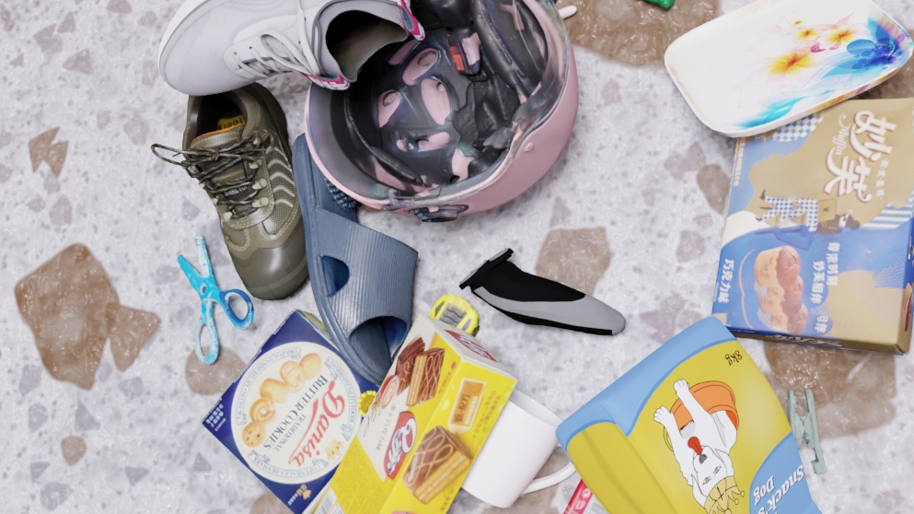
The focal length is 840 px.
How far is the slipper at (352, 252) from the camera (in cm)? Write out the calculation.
Edge pixels: (303, 135), (379, 383)
True size parallel to the image plane: about 24.5 cm
Size in pixels = sqrt((379 - 303)^2 + (383 - 135)^2) = 259 px
Depth = focal length * true size / size in pixels = 840 * 24.5 / 259 = 79.5 cm
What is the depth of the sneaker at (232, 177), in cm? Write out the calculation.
Edge pixels: (188, 98), (308, 276)
True size parallel to the image plane: about 20.5 cm
Size in pixels = sqrt((308 - 188)^2 + (276 - 98)^2) = 215 px
Depth = focal length * true size / size in pixels = 840 * 20.5 / 215 = 80.1 cm
